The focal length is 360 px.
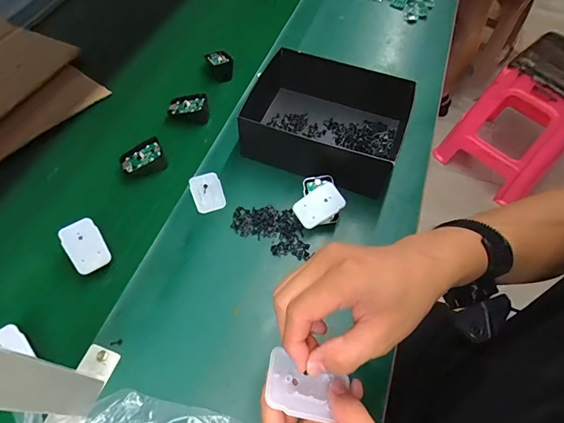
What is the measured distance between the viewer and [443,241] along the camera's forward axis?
1.008 feet

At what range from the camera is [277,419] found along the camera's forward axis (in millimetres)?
244

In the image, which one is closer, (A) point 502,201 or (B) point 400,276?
(B) point 400,276

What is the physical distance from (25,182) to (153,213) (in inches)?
8.46

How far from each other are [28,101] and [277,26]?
2.800ft

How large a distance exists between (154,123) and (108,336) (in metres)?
0.350

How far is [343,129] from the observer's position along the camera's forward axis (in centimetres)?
62.1

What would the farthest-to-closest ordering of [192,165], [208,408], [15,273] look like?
[192,165] → [15,273] → [208,408]

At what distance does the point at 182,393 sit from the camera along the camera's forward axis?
39.8cm

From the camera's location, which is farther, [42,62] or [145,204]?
[42,62]

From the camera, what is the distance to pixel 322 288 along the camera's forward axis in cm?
23.3

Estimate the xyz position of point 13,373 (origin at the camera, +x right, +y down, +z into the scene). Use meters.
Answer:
(-0.197, 0.119, 0.265)

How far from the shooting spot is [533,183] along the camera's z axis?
1.470 metres

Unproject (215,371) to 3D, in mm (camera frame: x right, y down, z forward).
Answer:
(-76, 183, 413)

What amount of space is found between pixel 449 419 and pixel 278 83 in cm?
57.5

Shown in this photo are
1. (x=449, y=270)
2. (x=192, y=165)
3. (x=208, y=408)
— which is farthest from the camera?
(x=192, y=165)

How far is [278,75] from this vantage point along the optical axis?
658 mm

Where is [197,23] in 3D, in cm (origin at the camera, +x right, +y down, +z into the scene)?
(-38.8, -86.2, 165.5)

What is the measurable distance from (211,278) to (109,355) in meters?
0.144

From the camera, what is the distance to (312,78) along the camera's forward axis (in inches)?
24.94

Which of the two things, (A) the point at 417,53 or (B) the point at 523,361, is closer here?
(B) the point at 523,361

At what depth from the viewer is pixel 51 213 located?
1.736ft
